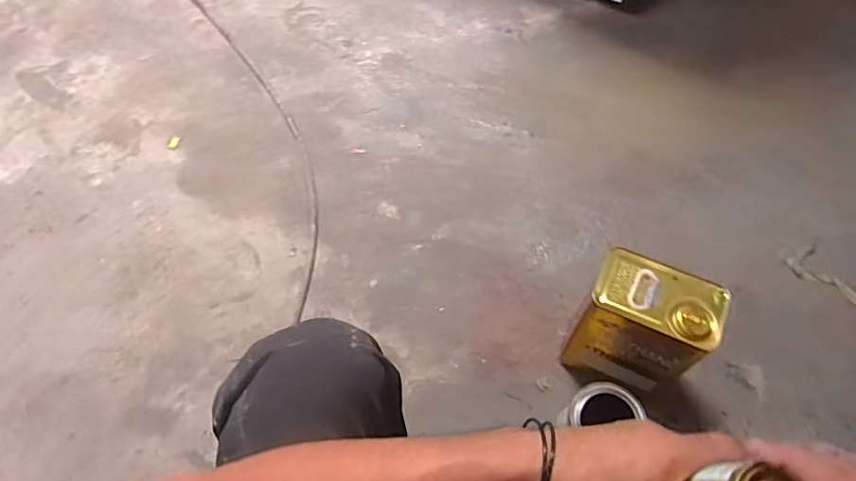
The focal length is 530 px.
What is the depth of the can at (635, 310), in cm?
79.6
